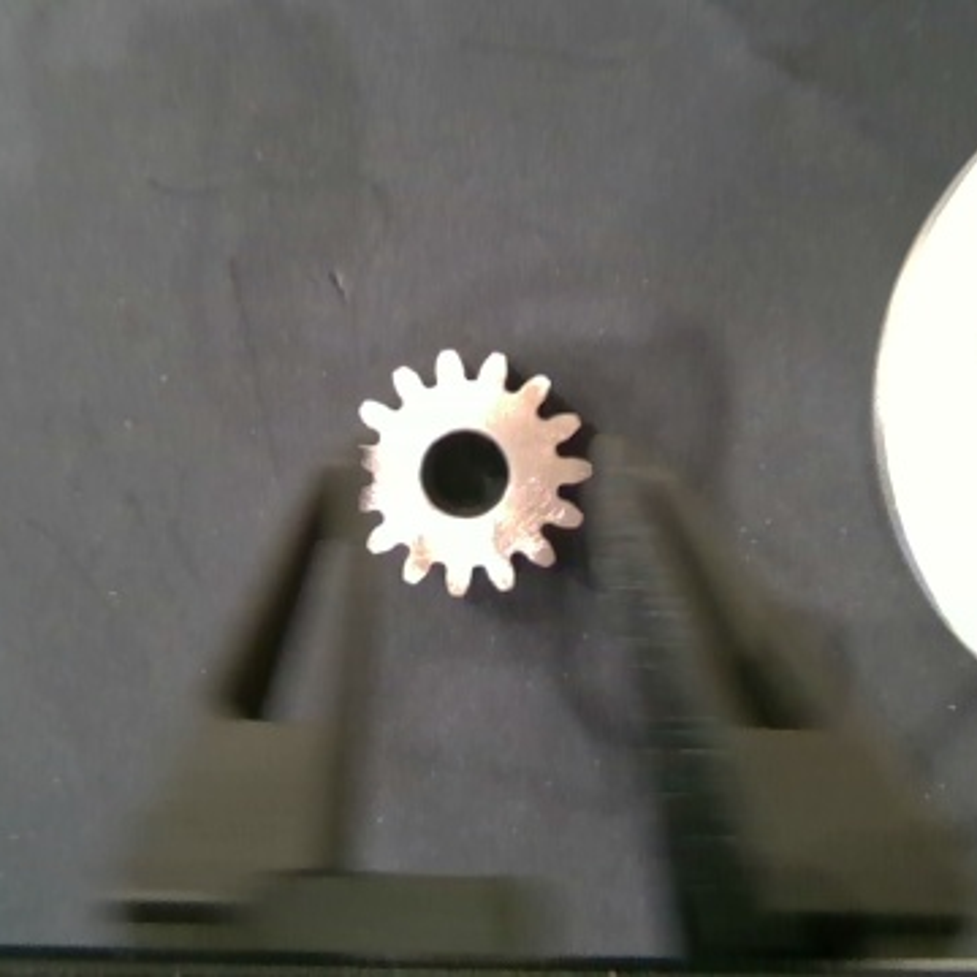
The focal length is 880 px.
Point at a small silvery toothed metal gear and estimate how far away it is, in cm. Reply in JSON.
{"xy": [473, 476], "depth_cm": 16.7}
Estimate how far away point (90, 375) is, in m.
0.179
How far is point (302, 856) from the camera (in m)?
0.070
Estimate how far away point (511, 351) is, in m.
0.170
